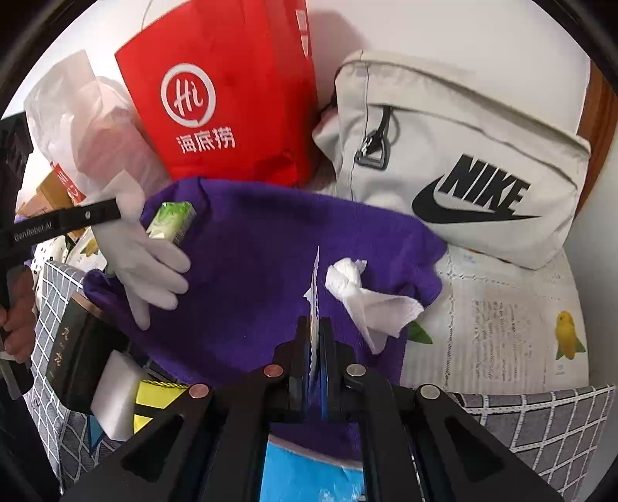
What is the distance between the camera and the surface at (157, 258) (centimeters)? 17.8
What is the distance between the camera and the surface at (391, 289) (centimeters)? 18.4
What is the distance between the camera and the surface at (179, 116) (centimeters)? 21.6
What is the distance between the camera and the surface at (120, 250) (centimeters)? 15.1
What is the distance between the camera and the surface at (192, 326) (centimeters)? 19.9
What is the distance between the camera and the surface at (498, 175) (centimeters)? 15.6
